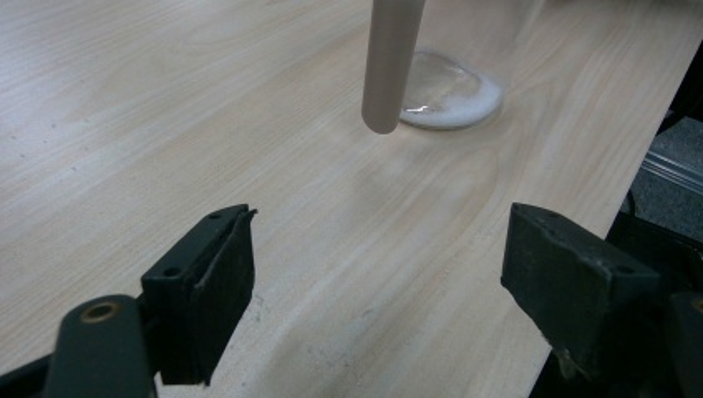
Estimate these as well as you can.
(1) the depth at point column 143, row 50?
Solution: 0.224 metres
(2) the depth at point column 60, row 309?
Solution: 0.129 metres
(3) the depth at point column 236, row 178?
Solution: 0.167 metres
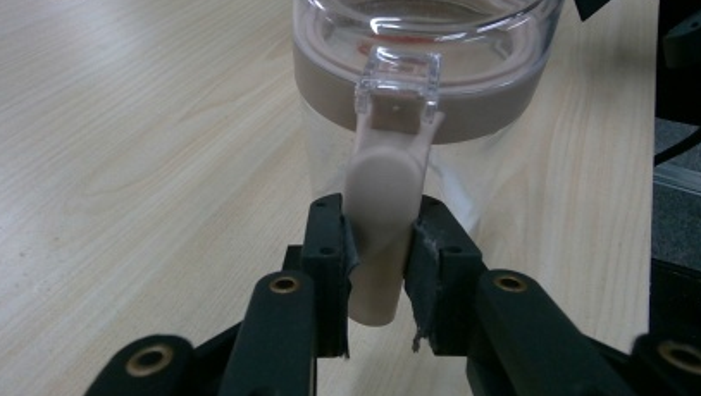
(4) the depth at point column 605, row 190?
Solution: 0.196 metres
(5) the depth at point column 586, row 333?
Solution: 0.147 metres
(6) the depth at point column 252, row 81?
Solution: 0.256 metres
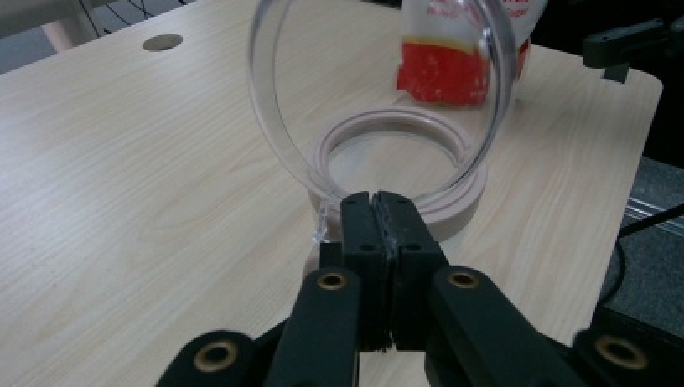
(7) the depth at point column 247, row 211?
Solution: 0.258 metres
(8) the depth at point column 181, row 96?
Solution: 0.359 metres
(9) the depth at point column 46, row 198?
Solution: 0.269 metres
